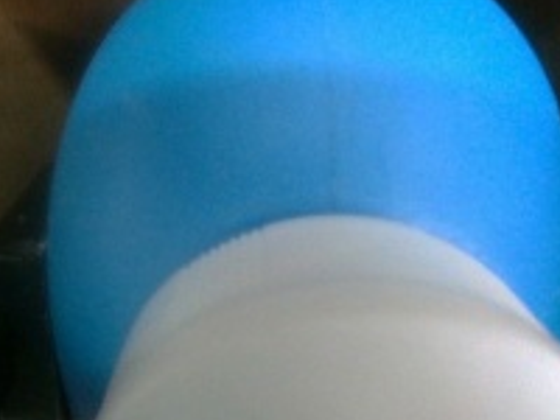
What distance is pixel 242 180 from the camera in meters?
0.076

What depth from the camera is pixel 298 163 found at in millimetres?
76

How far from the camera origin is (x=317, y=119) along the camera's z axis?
7.5 centimetres

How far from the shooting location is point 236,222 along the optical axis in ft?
0.248

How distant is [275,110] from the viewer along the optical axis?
0.075m

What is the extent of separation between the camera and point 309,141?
2.97 inches

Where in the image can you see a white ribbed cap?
[317,259]
